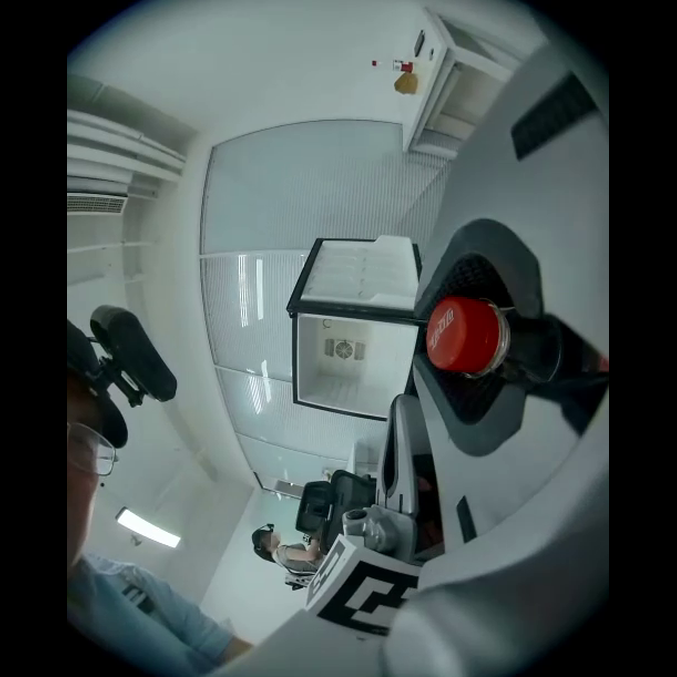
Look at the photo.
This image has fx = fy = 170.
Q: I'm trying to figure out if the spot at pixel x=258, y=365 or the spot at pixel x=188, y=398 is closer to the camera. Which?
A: the spot at pixel x=258, y=365
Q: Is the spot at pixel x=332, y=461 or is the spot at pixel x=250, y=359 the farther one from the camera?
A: the spot at pixel x=332, y=461
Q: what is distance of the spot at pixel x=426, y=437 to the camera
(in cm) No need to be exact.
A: approx. 12 cm
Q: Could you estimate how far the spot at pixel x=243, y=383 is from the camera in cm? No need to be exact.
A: approx. 155 cm
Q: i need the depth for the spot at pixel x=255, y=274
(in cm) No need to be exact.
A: approx. 116 cm
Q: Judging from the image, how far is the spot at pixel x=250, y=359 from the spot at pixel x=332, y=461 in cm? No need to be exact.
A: approx. 160 cm
